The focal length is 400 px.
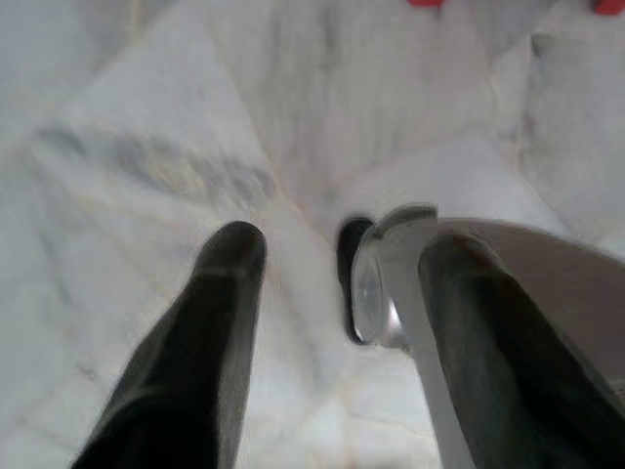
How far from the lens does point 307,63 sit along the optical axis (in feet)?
1.975

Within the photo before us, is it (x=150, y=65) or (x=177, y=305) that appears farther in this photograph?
(x=150, y=65)

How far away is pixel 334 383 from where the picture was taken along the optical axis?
0.629 meters

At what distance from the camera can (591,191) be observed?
0.611m

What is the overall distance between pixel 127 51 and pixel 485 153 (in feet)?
1.895

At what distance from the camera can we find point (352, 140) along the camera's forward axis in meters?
0.606

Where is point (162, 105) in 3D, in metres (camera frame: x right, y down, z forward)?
(-0.236, -0.200, 0.611)

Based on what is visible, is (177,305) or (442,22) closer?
(177,305)

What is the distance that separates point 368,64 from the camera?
60.0 centimetres

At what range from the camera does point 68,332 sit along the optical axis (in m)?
0.637

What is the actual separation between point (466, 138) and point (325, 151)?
21.8 cm

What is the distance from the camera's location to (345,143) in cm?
60.7

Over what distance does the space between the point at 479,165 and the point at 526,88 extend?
138 millimetres

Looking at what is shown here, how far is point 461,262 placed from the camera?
0.278 feet

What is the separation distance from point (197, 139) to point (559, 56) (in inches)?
22.50

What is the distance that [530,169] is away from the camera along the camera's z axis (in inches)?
23.95

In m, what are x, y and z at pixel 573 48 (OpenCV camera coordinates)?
(0.398, -0.284, 0.598)

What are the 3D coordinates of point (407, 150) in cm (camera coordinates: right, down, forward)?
(14.3, -12.7, 60.5)

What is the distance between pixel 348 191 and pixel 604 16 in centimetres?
47.0

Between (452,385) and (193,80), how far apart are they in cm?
62.7

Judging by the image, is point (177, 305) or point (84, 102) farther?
point (84, 102)
